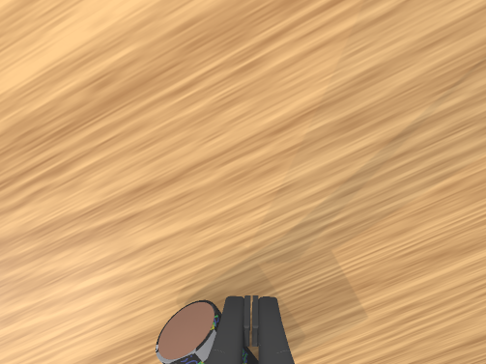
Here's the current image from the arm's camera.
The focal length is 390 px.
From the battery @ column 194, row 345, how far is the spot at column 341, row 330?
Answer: Estimated: 6.4 centimeters.
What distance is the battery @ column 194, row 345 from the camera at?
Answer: I'd say 13.3 centimeters.
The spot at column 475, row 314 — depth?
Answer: I'd say 15.7 centimeters.
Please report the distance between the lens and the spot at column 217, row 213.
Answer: Depth: 13.6 centimeters.
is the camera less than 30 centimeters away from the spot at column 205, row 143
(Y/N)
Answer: Y
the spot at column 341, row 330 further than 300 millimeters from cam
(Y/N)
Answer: N
